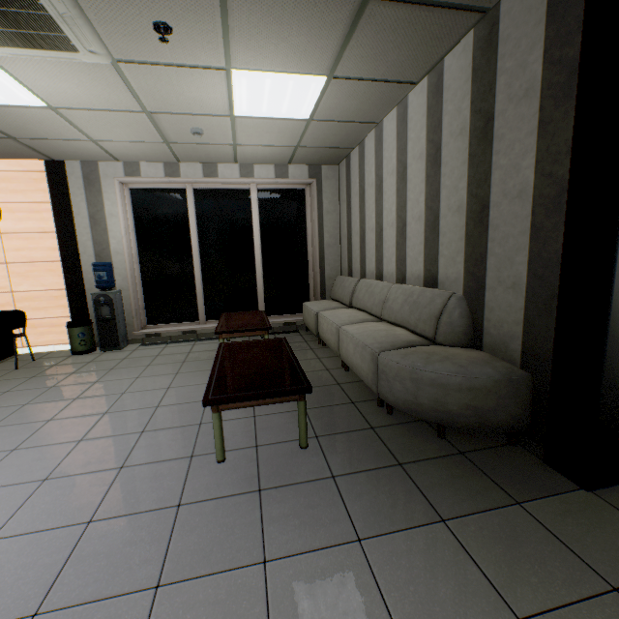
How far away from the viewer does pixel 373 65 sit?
297 cm

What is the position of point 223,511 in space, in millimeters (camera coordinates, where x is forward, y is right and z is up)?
(1878, -519, -1224)

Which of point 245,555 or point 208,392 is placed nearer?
point 245,555

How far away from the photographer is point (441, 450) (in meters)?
2.37

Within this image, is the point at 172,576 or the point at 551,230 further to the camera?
the point at 551,230

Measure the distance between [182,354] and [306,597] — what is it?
432cm

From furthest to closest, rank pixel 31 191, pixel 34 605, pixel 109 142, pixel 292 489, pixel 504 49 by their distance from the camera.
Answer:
pixel 31 191 → pixel 109 142 → pixel 504 49 → pixel 292 489 → pixel 34 605

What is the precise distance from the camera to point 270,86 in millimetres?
3268

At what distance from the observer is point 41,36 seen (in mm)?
2350

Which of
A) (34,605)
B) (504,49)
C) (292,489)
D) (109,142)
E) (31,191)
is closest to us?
(34,605)

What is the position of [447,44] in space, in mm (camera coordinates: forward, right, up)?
(2727, 1214, 2330)

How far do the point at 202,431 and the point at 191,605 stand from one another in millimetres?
1480

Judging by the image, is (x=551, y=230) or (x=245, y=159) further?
(x=245, y=159)

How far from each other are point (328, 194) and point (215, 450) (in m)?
5.26

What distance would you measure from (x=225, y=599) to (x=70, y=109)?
4.85 m

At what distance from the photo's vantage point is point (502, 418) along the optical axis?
229 cm

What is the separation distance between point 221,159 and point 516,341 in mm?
5336

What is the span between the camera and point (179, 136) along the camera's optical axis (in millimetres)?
4473

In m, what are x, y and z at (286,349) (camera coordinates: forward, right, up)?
(3.33, -0.24, -0.43)

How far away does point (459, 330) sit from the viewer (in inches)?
112

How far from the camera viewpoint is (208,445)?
8.39 ft

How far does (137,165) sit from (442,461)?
6.35m

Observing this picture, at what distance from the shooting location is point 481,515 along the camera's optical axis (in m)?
1.77
